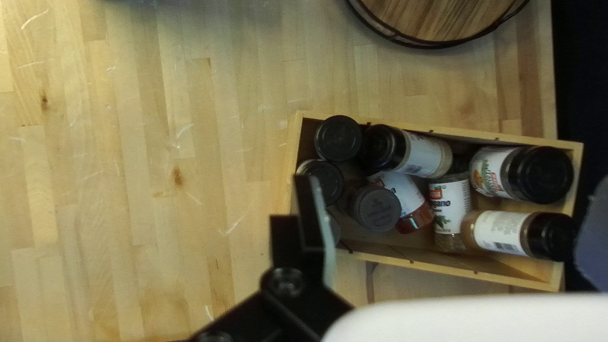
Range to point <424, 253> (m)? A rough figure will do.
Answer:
~0.56 meters
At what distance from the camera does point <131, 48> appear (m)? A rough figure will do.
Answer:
~0.55 meters
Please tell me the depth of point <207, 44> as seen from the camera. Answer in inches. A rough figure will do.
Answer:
~22 inches
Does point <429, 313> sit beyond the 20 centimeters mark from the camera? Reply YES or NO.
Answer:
NO
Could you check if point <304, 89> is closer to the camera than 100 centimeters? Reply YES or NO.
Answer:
YES
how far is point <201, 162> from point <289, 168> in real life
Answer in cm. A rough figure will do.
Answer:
~12 centimeters
